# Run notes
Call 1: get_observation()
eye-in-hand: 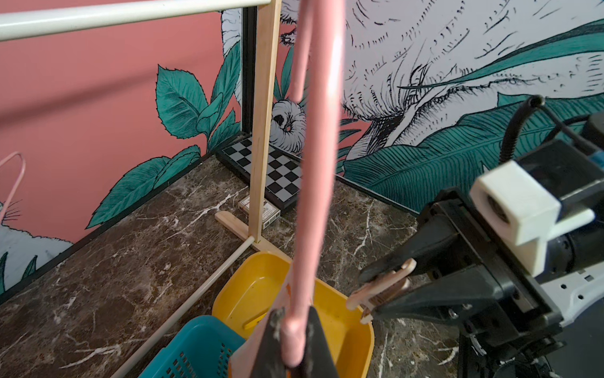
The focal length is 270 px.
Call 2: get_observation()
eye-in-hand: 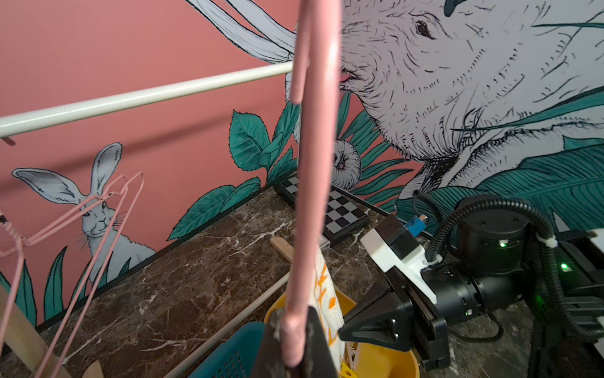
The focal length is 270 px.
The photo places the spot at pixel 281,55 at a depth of 779mm.
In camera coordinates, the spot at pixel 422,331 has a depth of 294mm.
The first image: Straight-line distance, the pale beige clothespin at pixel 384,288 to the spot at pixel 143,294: 469mm.
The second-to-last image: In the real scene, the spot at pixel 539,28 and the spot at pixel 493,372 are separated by 567mm, point to point.
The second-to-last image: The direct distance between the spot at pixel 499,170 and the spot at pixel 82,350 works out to 581mm.
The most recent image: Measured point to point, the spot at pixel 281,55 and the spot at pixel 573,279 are 748mm apart.
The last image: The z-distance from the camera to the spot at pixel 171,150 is 619mm.
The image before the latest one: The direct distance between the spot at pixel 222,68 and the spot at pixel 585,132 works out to 760mm.
